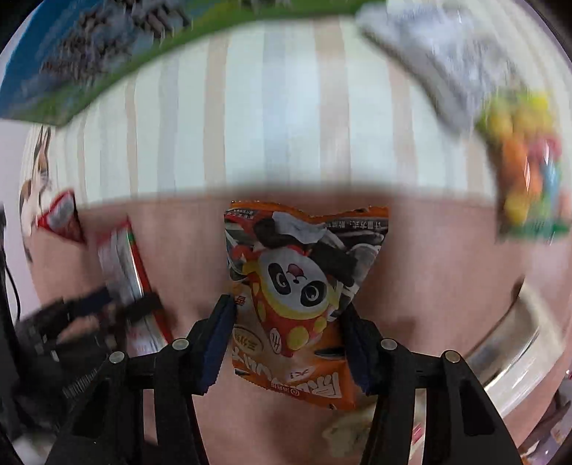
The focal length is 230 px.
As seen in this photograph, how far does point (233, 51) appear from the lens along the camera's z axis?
0.300 ft

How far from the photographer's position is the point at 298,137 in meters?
0.100

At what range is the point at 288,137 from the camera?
10.0 centimetres

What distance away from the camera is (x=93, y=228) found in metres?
0.128

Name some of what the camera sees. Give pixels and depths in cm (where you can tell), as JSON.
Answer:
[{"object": "metal bowl", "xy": [506, 353]}, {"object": "orange panda snack packet", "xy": [304, 294], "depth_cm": 8.6}]

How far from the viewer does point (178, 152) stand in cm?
10.8

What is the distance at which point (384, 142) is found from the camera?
3.65 inches

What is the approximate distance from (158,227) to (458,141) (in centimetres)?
17.2

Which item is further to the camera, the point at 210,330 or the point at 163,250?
the point at 163,250

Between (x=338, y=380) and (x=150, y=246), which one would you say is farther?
(x=150, y=246)

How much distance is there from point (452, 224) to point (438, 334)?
0.064 m

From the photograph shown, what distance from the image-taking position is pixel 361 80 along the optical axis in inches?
3.47

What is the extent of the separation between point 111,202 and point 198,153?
7.7 centimetres

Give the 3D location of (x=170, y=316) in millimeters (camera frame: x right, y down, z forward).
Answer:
(-77, 56, 130)

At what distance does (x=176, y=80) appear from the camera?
9.8cm

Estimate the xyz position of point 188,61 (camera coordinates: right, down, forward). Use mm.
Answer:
(-55, -98, 94)

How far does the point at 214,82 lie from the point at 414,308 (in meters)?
0.160

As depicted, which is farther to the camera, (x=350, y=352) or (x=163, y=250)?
(x=163, y=250)
